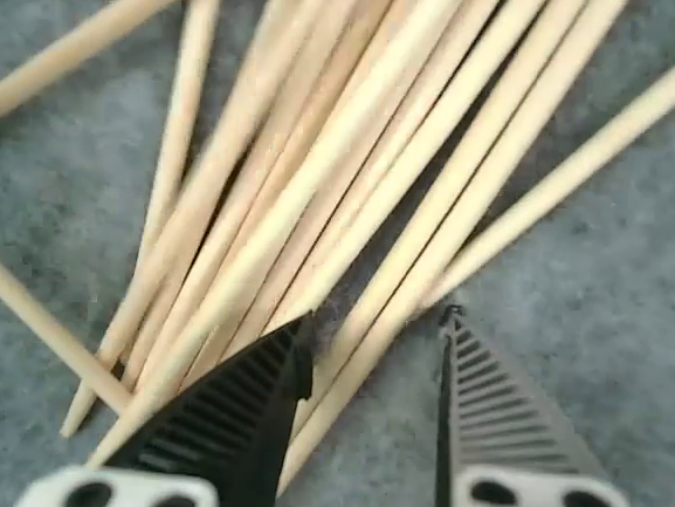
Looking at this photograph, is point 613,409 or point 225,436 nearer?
point 225,436

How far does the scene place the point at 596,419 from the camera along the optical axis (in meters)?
0.13

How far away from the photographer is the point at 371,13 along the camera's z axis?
0.339 feet

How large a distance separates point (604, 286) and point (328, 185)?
64 mm

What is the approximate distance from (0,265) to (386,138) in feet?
0.32

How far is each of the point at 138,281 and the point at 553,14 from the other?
0.10m

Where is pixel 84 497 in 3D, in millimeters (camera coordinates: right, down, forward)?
(-35, 34, 74)

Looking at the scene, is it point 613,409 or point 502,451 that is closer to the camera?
point 502,451

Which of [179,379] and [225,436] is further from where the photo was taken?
[179,379]

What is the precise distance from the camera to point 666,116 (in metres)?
0.10

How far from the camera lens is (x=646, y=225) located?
113mm

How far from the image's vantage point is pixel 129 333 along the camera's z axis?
0.435ft

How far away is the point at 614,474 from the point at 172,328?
0.386 feet

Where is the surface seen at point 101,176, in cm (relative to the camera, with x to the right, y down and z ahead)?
(-5.3, -1.7, 11.7)

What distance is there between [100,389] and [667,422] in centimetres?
14.0

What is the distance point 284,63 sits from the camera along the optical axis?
107 mm

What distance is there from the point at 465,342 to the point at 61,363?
0.10 meters

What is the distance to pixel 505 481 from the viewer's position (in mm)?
75

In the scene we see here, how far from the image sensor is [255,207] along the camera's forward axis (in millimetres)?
120

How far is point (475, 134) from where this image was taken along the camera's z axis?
10.9 centimetres

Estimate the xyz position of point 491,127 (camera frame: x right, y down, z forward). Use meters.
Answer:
(0.031, -0.026, 0.108)
